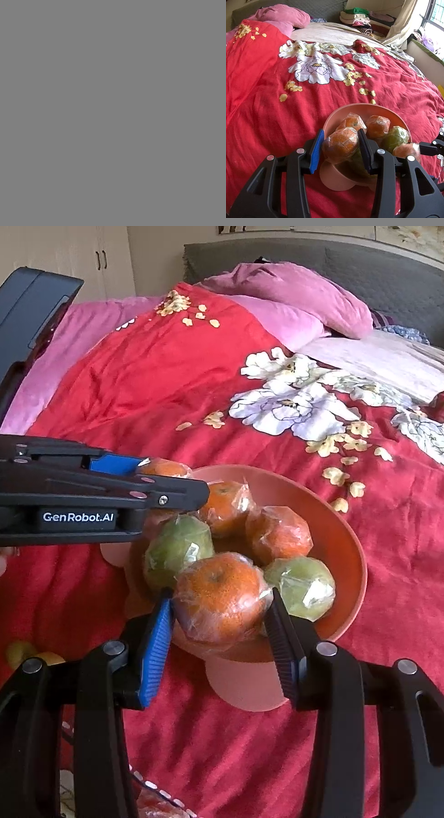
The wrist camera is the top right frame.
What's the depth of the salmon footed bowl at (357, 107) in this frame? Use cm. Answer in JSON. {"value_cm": 17.2}
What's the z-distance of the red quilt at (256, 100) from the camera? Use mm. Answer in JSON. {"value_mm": 156}
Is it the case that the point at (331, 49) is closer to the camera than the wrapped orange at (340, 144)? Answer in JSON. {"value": false}
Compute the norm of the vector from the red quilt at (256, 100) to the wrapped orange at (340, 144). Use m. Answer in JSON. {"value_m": 0.174}
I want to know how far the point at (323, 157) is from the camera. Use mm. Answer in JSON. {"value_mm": 122}
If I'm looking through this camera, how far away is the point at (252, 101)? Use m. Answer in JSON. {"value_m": 0.154}
